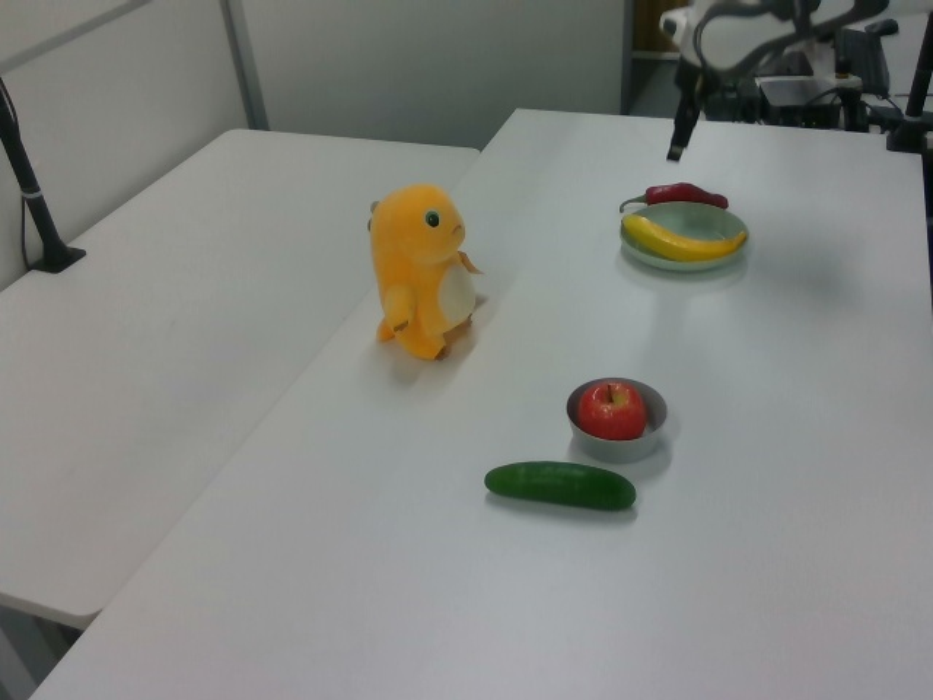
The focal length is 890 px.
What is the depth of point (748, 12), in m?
1.119
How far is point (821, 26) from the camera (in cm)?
106.6
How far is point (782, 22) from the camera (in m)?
1.093
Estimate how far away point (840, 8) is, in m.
1.040
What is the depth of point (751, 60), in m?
1.150
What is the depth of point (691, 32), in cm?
128.9
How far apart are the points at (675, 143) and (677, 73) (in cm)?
10.5
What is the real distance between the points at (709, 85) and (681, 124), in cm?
6.9
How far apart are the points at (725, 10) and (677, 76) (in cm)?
21.9
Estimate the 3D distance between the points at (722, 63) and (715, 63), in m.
0.011
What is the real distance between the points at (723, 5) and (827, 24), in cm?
14.4
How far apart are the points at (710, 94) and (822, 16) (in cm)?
30.3
